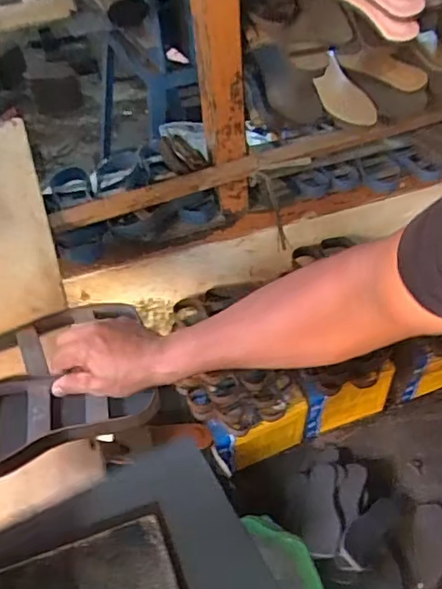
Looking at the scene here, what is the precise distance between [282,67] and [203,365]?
66.2 centimetres

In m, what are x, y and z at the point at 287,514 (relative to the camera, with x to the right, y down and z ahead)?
(0.157, 0.525, 1.228)

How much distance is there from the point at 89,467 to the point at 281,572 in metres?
0.26

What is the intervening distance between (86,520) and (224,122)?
0.77m

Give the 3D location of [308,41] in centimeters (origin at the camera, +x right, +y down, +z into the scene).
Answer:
(14.9, -41.7, 93.9)

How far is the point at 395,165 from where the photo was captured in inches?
48.60

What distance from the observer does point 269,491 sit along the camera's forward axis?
1303mm

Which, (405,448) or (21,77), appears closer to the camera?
(405,448)

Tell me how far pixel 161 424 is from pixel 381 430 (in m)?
0.65

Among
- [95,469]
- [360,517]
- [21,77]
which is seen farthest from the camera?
[21,77]

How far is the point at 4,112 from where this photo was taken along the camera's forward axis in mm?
2594

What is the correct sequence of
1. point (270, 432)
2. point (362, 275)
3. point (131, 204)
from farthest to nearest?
point (270, 432), point (131, 204), point (362, 275)

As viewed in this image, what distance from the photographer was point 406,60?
3.430 ft

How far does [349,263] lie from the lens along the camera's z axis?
0.43m

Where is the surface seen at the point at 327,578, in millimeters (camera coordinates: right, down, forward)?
(237, 640, 1134)

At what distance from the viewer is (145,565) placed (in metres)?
0.46

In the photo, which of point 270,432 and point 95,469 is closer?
point 95,469

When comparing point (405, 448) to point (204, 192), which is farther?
point (405, 448)

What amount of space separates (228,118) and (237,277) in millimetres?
370

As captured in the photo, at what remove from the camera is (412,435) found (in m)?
1.45

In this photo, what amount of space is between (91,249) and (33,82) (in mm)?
1759

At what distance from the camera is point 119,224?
3.498 feet

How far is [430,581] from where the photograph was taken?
117.6 centimetres
